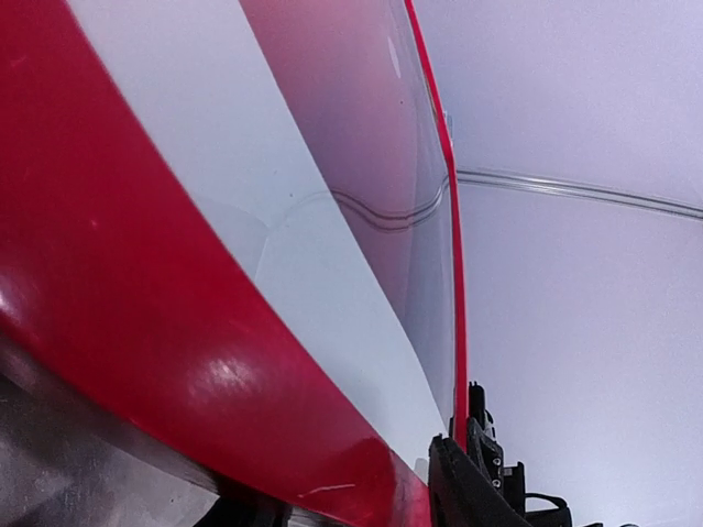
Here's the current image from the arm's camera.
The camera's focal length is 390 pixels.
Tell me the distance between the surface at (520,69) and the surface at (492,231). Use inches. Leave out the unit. 15.2
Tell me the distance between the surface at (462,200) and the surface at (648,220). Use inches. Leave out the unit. 20.8
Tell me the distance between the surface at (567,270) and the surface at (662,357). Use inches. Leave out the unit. 13.2
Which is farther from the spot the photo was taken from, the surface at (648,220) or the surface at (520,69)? surface at (648,220)
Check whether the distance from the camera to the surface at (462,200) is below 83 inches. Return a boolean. true
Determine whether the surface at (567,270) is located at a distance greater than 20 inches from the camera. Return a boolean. true
